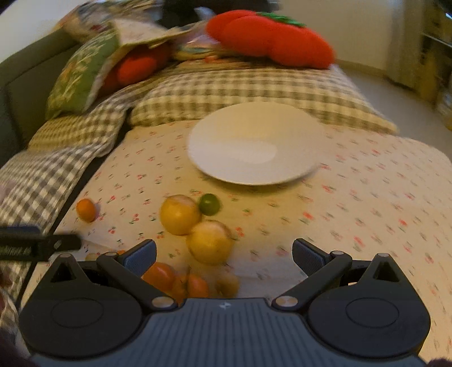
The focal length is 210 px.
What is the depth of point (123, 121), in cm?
44.2
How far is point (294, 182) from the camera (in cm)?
28.3
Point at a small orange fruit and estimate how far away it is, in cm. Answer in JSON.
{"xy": [85, 208], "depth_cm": 28.2}
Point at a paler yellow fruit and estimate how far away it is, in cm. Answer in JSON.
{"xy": [179, 212], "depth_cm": 24.2}
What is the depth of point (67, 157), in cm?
35.2
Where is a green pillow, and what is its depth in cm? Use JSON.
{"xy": [77, 85], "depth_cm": 40.8}
